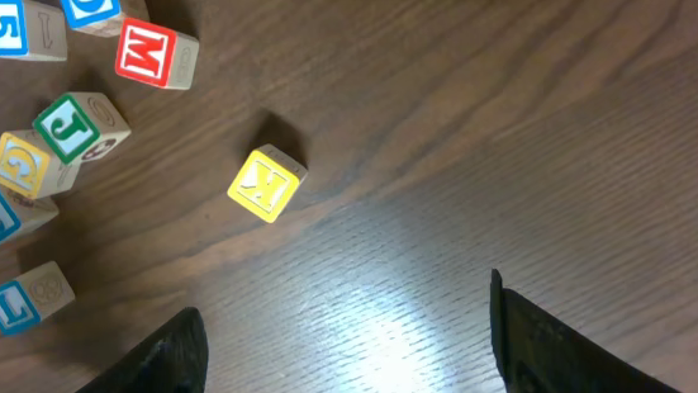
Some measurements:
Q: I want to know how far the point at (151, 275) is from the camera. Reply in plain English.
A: In this image, the depth of the point at (151, 275) is roughly 0.271 m.
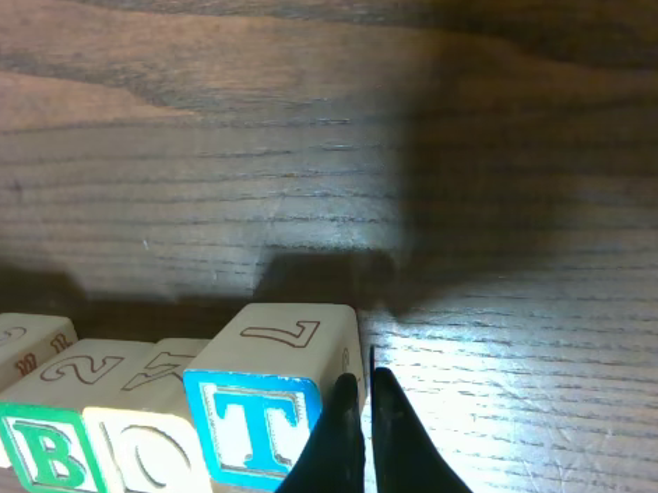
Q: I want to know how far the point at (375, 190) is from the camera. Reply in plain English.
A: In this image, the depth of the point at (375, 190) is roughly 0.101 m.
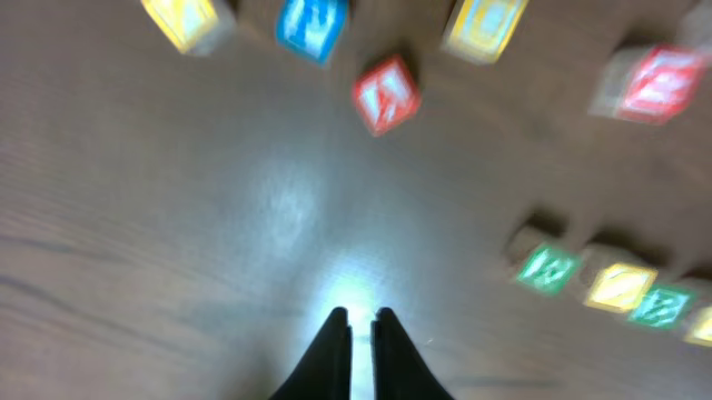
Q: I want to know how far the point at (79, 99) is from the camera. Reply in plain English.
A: In this image, the depth of the point at (79, 99) is roughly 0.243 m.
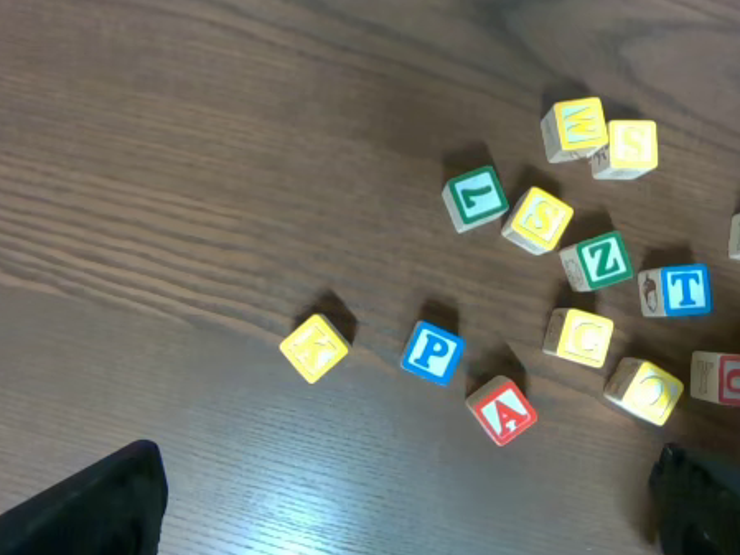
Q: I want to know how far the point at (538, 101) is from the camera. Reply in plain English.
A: In this image, the depth of the point at (538, 101) is roughly 0.359 m.
